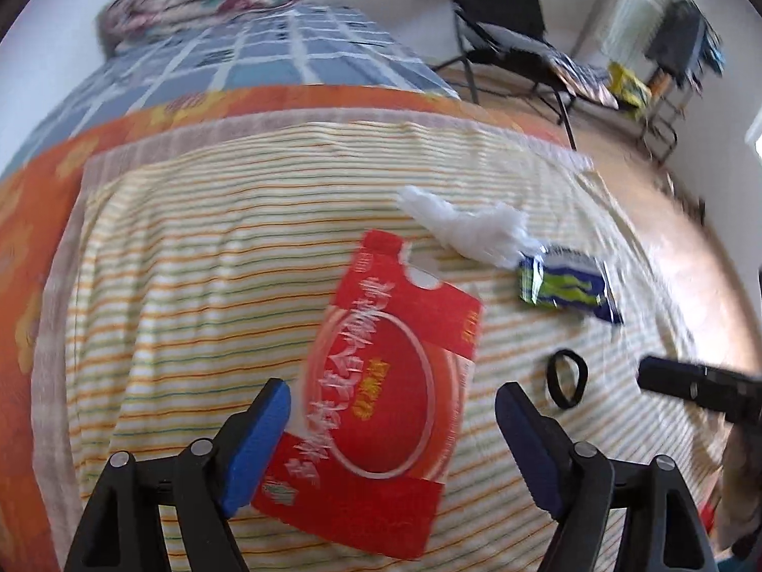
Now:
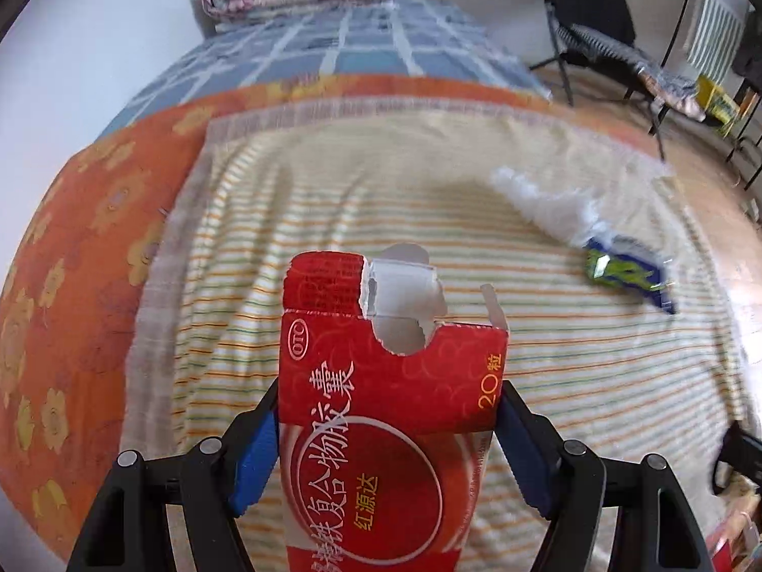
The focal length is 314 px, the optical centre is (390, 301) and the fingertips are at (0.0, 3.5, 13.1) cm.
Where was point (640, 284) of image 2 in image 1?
[582, 300]
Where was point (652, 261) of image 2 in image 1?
[590, 268]
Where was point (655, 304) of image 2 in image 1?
[597, 316]
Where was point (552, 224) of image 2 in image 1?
[474, 246]
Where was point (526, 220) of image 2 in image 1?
[441, 245]
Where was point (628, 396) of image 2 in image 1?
[584, 425]
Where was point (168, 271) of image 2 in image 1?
[49, 358]
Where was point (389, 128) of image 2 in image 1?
[276, 150]
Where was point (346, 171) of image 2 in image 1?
[226, 209]
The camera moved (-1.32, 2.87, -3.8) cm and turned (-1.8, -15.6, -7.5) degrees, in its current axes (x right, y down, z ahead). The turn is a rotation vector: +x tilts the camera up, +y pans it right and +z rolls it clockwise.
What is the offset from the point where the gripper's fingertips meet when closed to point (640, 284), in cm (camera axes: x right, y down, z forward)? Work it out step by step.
Match in image 1: (582, 300)
Lens distortion: too large to triangulate
Depth by eye ≈ 19.2 cm
Right of the camera ≈ 20.0 cm
Down from the camera ≈ -1.3 cm
Offset = (right, down, depth) - fingertips = (20.0, -1.3, 19.2) - (0.0, 3.5, 13.1) = (20.0, -4.8, 6.1) cm
Between the fingers? no
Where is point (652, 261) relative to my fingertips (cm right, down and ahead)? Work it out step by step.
Match in image 1: (590, 268)
Lens distortion: too large to triangulate
Depth by eye ≈ 19.9 cm
Right of the camera ≈ 22.7 cm
Down from the camera ≈ -3.5 cm
Offset = (right, down, depth) - fingertips = (22.7, -3.5, 19.9) - (0.0, 3.5, 13.1) = (22.7, -7.0, 6.8) cm
Between the fingers? no
